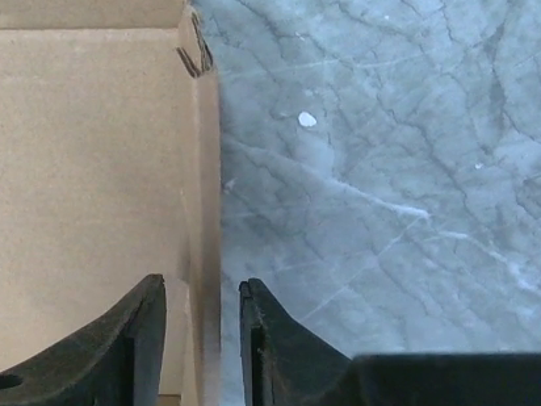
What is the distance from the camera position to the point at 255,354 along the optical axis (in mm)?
89

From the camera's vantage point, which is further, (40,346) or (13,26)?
(40,346)

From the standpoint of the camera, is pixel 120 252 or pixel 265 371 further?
pixel 120 252

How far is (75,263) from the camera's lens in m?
0.157

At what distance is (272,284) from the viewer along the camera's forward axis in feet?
0.541

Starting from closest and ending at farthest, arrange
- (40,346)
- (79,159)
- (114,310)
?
(114,310) → (79,159) → (40,346)

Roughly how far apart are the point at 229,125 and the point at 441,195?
0.208 feet

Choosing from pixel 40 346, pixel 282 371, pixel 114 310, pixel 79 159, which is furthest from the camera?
pixel 40 346

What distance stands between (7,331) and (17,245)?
38 millimetres

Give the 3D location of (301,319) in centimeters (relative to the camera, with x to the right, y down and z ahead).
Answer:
(1.0, 3.9, 17.3)

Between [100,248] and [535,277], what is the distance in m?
0.135

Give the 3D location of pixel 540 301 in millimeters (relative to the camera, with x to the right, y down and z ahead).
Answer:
(86, 32, 172)

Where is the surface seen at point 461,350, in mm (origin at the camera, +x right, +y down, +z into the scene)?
(66, 51, 183)

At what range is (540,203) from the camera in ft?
0.503

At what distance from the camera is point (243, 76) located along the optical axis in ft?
0.430

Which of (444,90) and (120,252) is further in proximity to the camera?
(120,252)

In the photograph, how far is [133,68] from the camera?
12.8 cm

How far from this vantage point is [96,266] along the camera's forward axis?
15.8 centimetres

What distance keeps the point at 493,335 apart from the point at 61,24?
16.4 centimetres

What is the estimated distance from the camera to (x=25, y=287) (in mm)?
160

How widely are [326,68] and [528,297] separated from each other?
0.102m

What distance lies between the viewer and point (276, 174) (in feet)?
0.477

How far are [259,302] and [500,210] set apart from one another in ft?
0.260
